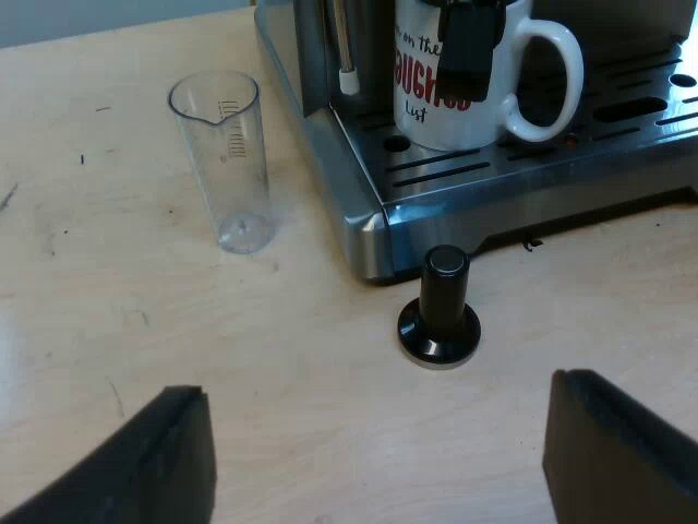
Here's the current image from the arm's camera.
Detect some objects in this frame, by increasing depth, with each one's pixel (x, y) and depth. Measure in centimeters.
black coffee tamper: [437, 330], 37.8 cm
silver espresso machine: [389, 200], 40.2 cm
clear plastic measuring cup: [218, 112], 41.0 cm
white mug: [430, 121], 41.8 cm

